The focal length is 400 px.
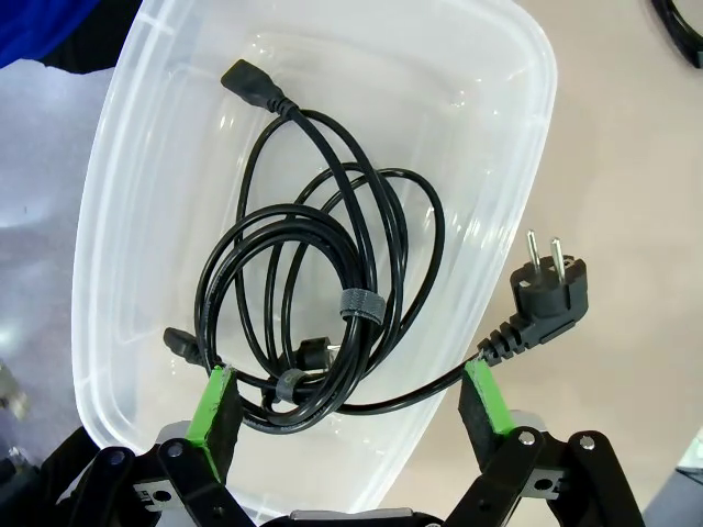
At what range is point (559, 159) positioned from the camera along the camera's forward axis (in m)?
0.256

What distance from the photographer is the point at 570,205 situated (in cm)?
26.3

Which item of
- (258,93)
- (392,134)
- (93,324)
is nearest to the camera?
(93,324)

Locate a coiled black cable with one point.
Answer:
(320, 298)

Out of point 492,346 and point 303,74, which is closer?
point 492,346

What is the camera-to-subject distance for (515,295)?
0.161 meters

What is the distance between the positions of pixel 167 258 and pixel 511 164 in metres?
0.238

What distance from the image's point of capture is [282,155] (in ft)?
0.880

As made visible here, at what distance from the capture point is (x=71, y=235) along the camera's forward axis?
4.076 ft

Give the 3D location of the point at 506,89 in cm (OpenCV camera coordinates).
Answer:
(8.1, -9.3, 18.0)

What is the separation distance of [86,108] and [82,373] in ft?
4.444

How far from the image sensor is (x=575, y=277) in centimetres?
14.9

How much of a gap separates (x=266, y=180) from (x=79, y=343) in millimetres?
169

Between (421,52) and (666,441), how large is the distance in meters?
0.438

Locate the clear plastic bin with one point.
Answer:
(516, 89)

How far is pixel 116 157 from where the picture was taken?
187 mm

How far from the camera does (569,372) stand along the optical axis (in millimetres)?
293

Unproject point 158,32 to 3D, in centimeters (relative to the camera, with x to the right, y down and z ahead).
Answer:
(-10.2, -12.7, 16.9)

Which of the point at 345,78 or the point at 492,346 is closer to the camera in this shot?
the point at 492,346
